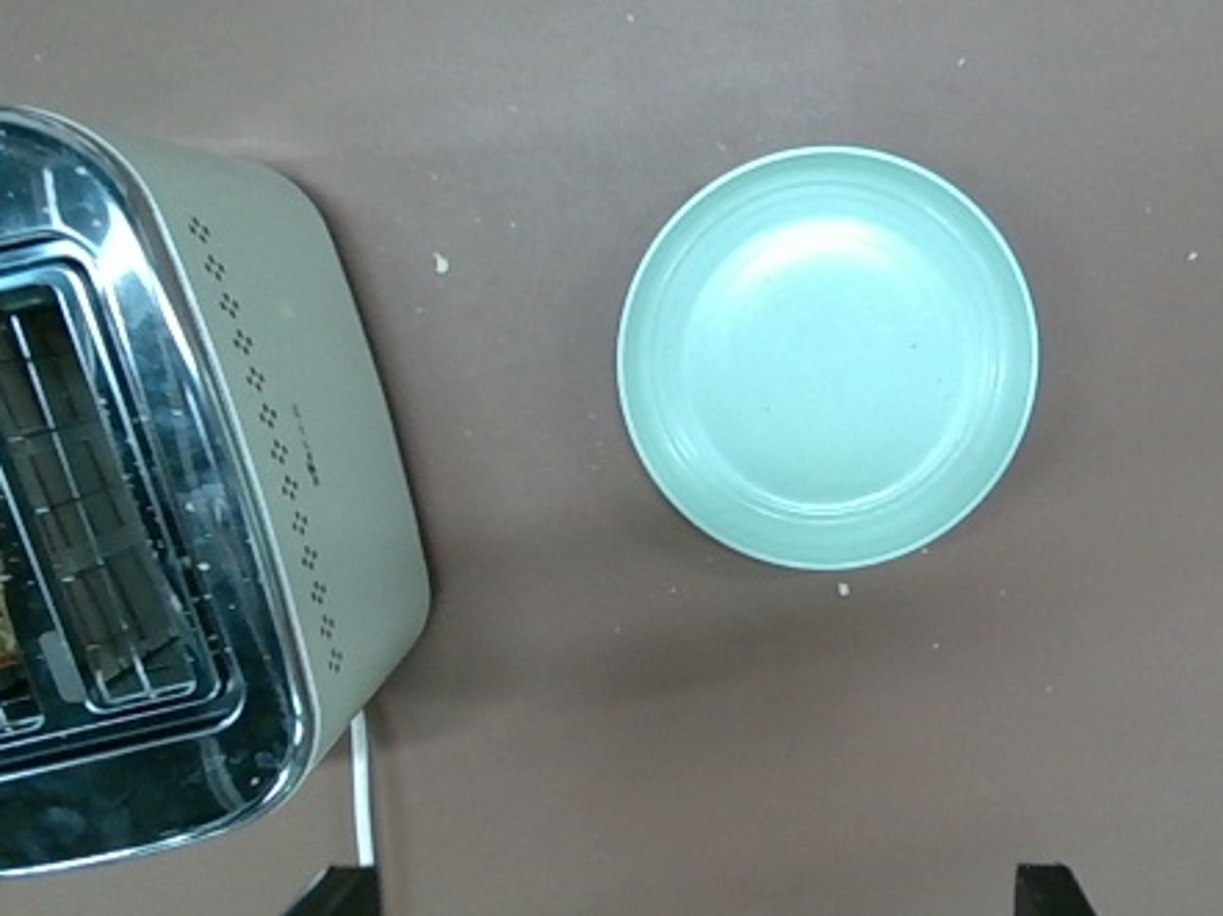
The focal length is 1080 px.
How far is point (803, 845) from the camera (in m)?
0.577
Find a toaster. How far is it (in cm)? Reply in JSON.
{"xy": [125, 319], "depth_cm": 33.3}
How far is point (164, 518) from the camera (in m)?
0.345
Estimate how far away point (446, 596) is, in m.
0.541
